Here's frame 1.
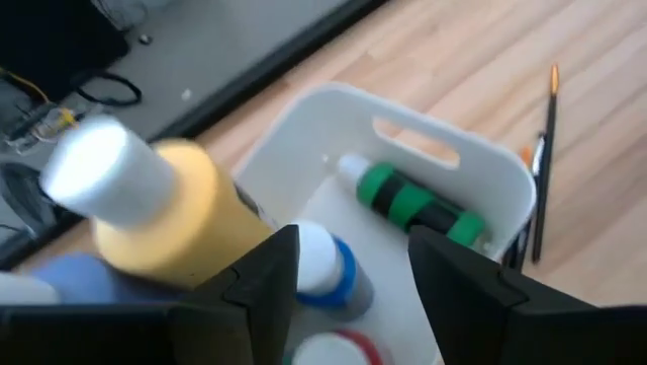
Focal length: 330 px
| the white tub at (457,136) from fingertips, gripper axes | right 2.2 inches / up 0.9 inches / forward 2.7 inches |
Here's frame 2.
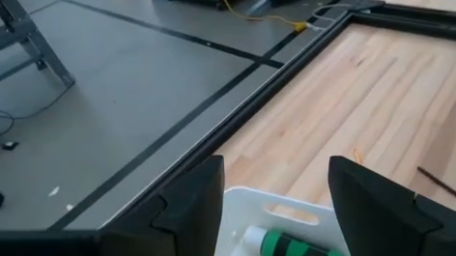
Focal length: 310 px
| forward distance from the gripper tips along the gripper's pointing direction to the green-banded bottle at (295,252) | 5.5 inches |
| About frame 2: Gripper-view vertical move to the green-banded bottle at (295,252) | down |
